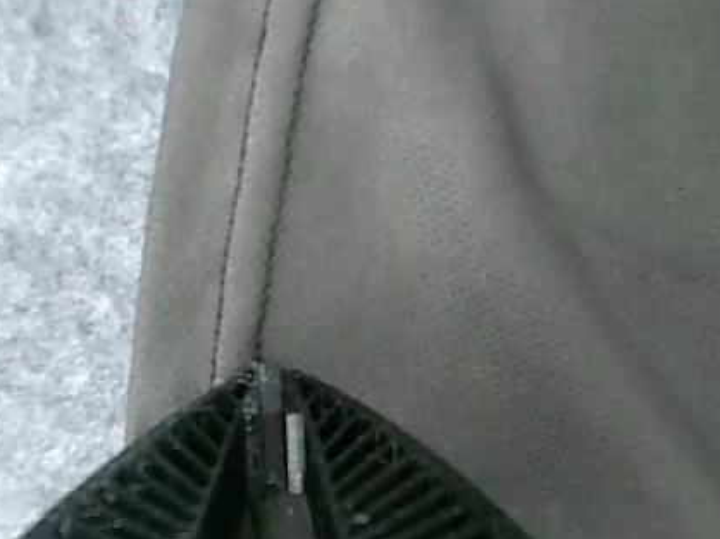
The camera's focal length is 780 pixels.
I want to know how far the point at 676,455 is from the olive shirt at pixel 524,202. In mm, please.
50 mm
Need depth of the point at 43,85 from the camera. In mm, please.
114 mm
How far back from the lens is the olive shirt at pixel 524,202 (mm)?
124 mm
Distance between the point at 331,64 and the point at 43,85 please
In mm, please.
43 mm
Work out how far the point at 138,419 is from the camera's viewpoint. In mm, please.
124 mm
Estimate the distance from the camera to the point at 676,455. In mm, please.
134 mm
